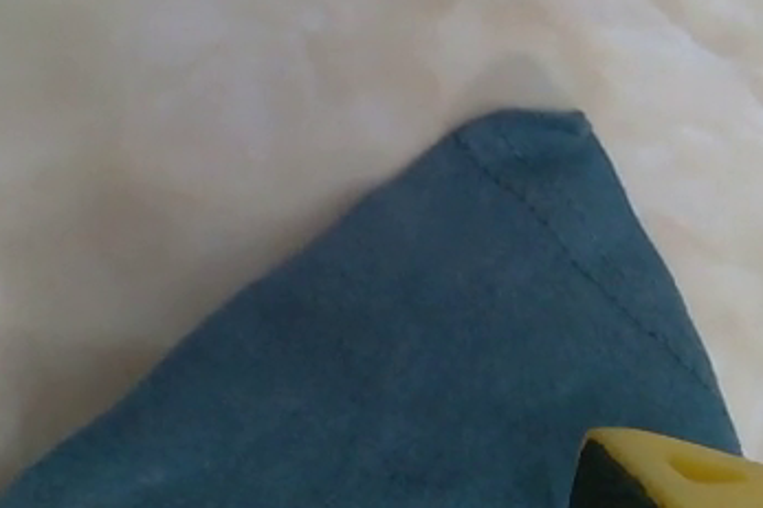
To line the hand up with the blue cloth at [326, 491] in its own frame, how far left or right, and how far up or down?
The gripper should go 0.009 m right and 0.029 m down.

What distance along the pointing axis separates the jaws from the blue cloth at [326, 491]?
Looks like 0.023 m.

